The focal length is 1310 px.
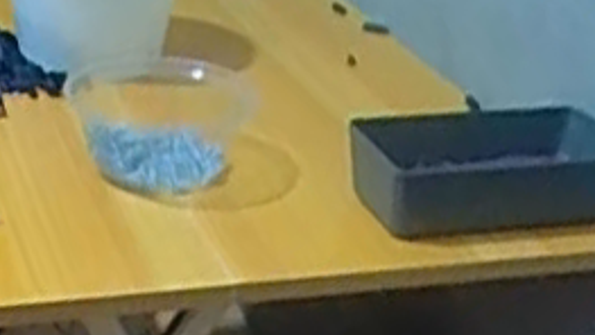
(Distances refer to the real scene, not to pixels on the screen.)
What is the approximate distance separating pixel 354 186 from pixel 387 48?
343mm

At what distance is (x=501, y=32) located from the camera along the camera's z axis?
1.083m

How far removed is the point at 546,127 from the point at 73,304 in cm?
37.8

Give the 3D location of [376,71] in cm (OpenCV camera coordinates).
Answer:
(7.1, -8.7, 120.2)

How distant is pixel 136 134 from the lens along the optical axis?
36.31 inches

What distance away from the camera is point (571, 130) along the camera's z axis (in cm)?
95.6

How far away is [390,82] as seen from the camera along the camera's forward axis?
3.957 ft

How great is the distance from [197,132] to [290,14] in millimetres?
394

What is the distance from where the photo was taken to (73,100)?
3.243 feet

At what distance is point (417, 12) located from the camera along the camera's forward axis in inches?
48.29

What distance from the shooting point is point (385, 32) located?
123.9cm

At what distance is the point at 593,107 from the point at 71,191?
374 millimetres

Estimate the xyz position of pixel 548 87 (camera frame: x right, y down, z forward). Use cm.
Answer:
(18.6, -6.0, 100.9)

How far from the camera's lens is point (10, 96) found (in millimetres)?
1036

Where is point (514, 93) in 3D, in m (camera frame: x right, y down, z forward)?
(0.165, -0.057, 1.035)

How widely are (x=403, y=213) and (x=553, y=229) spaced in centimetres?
10.4

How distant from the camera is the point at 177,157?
935 mm
